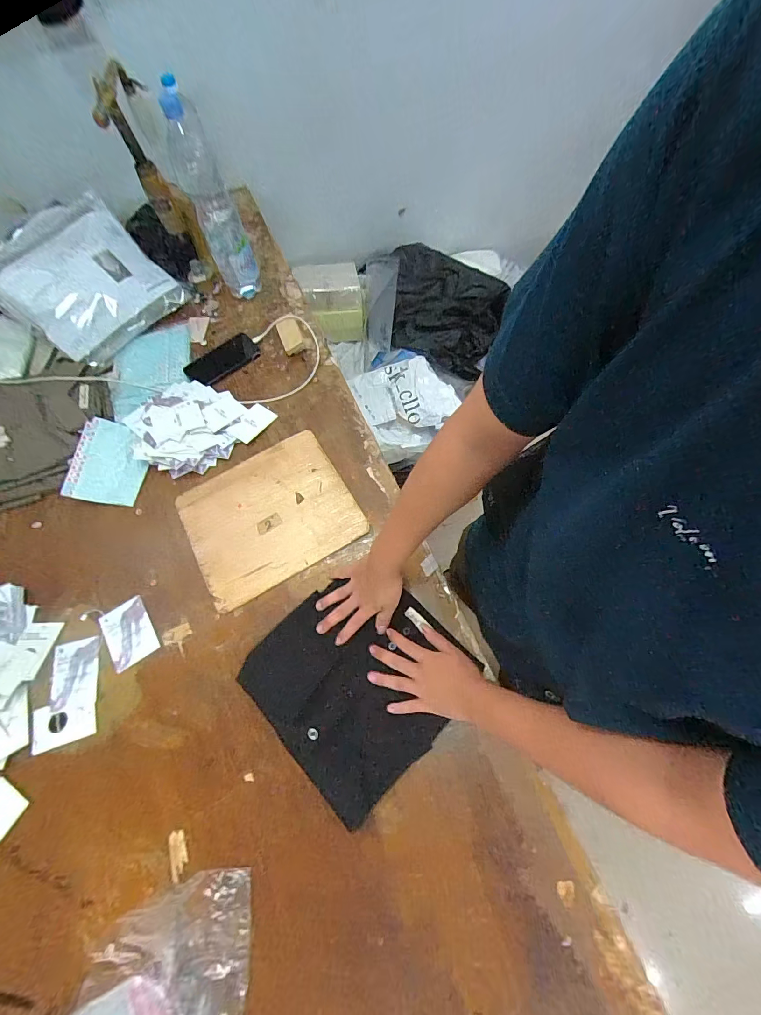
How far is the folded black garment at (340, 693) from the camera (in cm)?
55.1
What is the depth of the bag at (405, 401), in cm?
107.6
